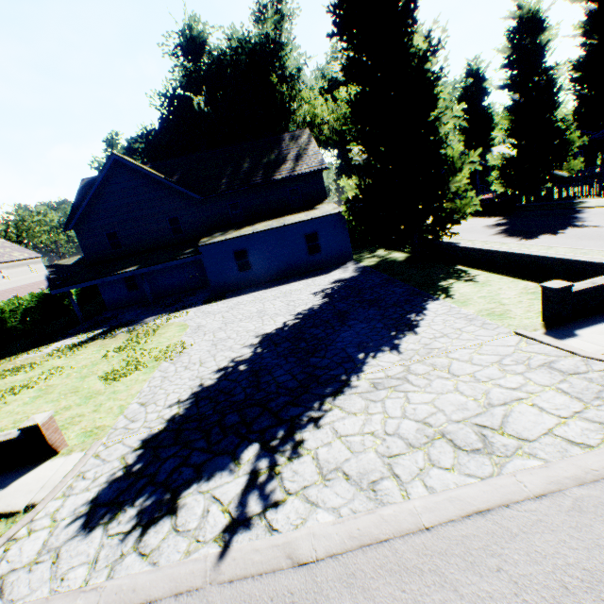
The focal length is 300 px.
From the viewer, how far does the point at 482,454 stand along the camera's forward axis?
4281 mm

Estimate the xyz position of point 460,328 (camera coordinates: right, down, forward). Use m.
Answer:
(4.22, 0.72, 8.05)

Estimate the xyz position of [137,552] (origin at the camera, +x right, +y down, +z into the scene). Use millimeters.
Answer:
(-2220, 3377, 4070)

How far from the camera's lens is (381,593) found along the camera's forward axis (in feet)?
10.0

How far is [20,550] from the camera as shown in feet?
14.8

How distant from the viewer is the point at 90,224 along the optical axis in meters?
23.8

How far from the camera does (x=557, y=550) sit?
3057 millimetres

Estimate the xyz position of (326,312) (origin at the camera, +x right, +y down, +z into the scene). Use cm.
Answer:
(94, 43, 1184)

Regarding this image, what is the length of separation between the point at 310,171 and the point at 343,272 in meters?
10.7

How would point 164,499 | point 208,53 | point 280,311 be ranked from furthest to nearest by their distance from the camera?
1. point 208,53
2. point 280,311
3. point 164,499

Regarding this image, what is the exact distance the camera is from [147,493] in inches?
196

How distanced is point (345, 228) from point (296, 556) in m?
19.4

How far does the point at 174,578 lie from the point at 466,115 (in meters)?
65.2

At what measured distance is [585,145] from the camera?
1582 inches

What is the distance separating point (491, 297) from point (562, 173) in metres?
25.1

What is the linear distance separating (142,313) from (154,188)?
10209 millimetres

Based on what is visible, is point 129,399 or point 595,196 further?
point 595,196

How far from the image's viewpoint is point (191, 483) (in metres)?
4.96

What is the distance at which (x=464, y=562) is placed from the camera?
3146mm

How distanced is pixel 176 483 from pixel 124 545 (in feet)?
3.23

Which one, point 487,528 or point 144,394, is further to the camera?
point 144,394

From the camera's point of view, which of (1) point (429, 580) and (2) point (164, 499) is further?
(2) point (164, 499)

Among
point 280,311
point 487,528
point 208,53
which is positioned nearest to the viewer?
point 487,528
